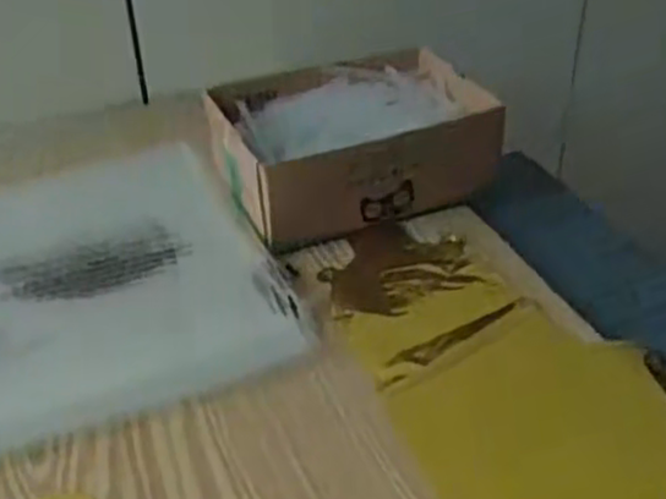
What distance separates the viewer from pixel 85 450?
474mm

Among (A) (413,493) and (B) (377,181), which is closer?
(A) (413,493)

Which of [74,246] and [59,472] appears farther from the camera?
[74,246]

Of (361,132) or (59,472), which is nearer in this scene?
(59,472)

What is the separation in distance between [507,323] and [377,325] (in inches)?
3.06

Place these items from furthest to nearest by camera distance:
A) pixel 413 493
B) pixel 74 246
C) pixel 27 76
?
1. pixel 27 76
2. pixel 74 246
3. pixel 413 493

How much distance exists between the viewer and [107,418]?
1.611ft

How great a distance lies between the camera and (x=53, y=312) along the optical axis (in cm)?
55.0

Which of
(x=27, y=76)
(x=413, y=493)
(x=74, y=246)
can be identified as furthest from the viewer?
(x=27, y=76)

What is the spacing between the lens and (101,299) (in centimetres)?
56.3

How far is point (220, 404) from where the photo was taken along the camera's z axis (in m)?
0.50

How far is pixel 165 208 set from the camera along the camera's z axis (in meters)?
0.63

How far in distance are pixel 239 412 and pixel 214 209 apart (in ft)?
0.61

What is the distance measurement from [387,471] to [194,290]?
185 mm

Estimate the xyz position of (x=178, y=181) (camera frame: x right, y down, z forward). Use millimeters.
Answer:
(-114, -50, 661)

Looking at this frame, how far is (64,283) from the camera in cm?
57.1

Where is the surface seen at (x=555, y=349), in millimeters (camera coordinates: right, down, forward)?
(130, 58, 518)

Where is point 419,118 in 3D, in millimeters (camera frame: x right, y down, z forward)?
(61, -93, 630)

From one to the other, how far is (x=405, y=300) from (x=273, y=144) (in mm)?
156

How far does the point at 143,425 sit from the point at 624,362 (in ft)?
0.90

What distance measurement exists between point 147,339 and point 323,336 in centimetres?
10.6

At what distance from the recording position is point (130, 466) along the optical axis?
1.524ft

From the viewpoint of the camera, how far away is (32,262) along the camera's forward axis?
583mm
